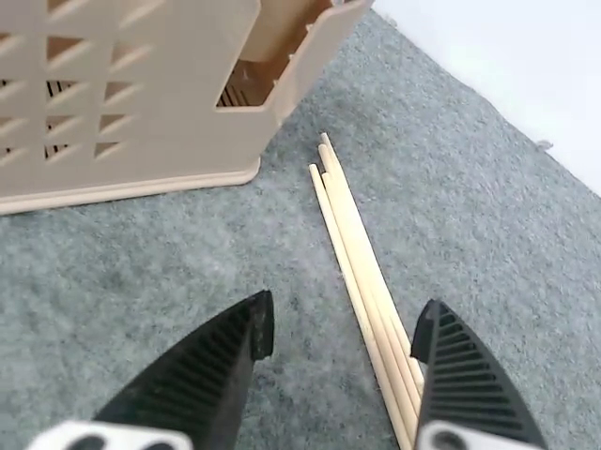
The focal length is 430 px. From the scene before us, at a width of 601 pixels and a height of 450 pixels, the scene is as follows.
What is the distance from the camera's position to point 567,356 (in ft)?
0.833

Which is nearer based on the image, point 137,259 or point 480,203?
point 137,259

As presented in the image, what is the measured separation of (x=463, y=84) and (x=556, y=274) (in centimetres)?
16.1

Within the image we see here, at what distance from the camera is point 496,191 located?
29.5 centimetres

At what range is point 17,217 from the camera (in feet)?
0.547

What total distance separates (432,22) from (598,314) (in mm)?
253

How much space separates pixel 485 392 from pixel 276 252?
4.99 inches

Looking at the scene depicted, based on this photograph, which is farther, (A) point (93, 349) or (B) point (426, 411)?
(A) point (93, 349)

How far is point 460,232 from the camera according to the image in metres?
0.261

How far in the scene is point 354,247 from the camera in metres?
0.220

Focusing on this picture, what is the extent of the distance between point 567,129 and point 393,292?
0.264 meters

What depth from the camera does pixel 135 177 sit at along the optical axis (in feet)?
0.601

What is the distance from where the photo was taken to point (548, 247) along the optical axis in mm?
292

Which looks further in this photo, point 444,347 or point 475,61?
point 475,61

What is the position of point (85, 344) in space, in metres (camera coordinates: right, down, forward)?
(-0.076, 0.044, 0.157)

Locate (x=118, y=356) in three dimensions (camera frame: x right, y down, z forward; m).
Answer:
(-0.066, 0.049, 0.160)

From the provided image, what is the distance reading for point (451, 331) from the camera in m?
0.111

